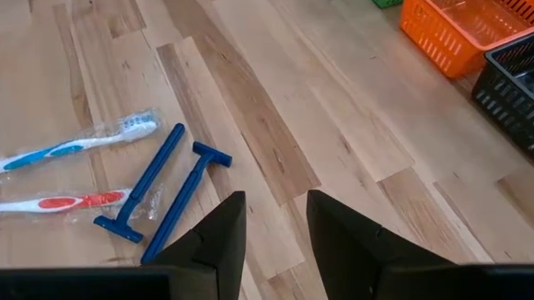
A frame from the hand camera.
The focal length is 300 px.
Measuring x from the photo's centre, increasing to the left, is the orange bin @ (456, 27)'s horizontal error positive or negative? negative
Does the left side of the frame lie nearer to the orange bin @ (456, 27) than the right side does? no
